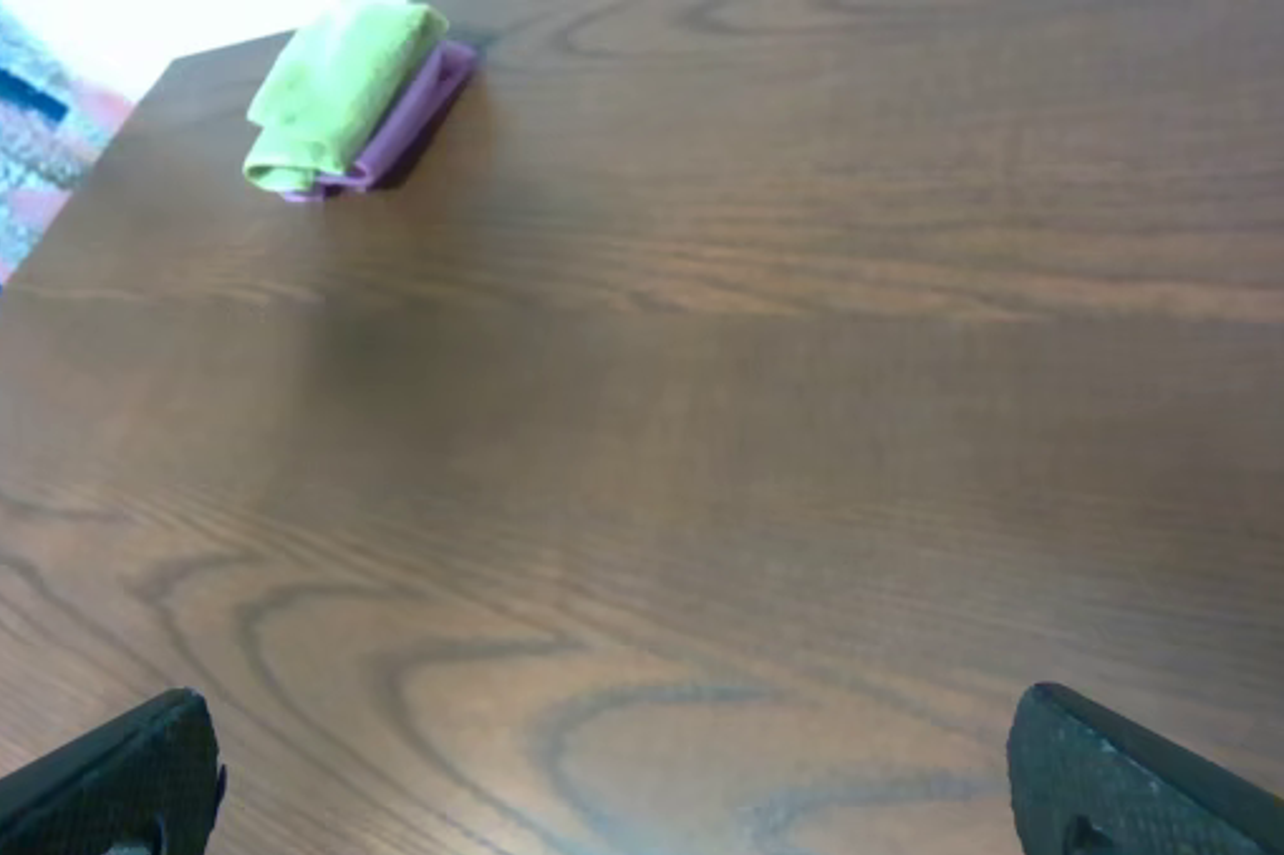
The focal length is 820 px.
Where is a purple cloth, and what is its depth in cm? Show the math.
Position in the image: (447, 66)
Endpoints: (321, 198), (474, 51)
Span in pixels = √((474 - 321)² + (198 - 51)²) = 212 px
True span ≈ 16.7 cm
Depth = focal length · true span / span in pixels = 820 · 16.7 / 212 = 64.6 cm
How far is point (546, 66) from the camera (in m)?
0.598
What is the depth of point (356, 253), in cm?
58.5
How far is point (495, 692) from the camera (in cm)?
36.5
